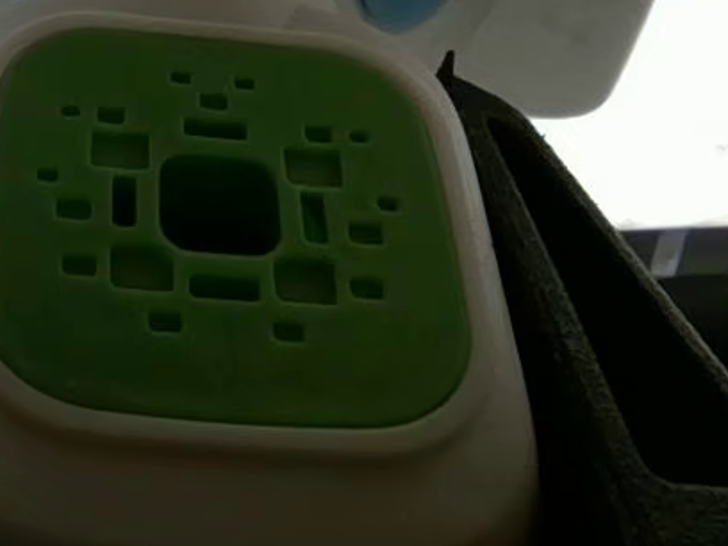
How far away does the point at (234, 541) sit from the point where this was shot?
Maybe 8.1 centimetres.
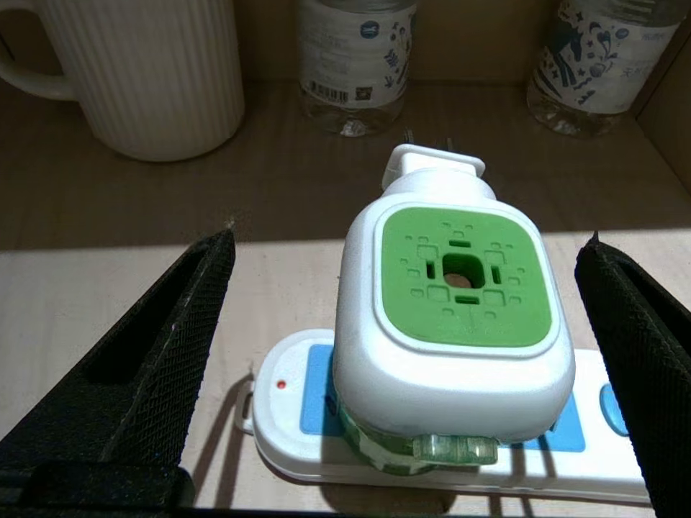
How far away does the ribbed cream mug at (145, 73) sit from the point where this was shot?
Maybe 23.2 centimetres.
